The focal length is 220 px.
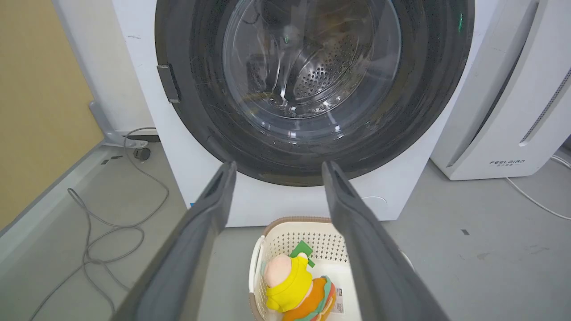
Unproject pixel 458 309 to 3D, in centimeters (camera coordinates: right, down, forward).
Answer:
(41.7, 36.5, 48.1)

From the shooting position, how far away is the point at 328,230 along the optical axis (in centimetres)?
52.1

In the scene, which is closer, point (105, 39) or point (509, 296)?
point (509, 296)

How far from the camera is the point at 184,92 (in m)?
0.365

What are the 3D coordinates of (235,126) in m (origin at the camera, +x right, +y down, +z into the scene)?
(-0.090, -0.053, 0.423)

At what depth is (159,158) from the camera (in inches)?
38.28

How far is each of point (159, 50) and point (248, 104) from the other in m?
0.174

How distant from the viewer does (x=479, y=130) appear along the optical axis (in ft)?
2.246

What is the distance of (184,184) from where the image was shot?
1.746 ft

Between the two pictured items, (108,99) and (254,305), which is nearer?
(254,305)

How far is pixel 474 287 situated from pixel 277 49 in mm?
735

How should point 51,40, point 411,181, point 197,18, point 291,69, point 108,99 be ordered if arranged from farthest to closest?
1. point 108,99
2. point 51,40
3. point 411,181
4. point 291,69
5. point 197,18

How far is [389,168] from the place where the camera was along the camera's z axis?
523 millimetres

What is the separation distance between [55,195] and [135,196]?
0.934 ft

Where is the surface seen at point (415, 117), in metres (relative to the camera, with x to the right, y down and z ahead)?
(0.246, -0.068, 0.393)

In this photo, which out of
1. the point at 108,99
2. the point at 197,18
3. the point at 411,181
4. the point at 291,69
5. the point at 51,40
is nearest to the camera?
the point at 197,18

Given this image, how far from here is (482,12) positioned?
32.8cm

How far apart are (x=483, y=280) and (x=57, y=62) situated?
1.489m

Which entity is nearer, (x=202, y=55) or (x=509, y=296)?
(x=202, y=55)

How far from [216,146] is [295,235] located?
286 millimetres

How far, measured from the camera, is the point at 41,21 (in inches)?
26.19

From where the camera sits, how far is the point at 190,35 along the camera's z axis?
32.4 centimetres

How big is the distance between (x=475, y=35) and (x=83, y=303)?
1.011m
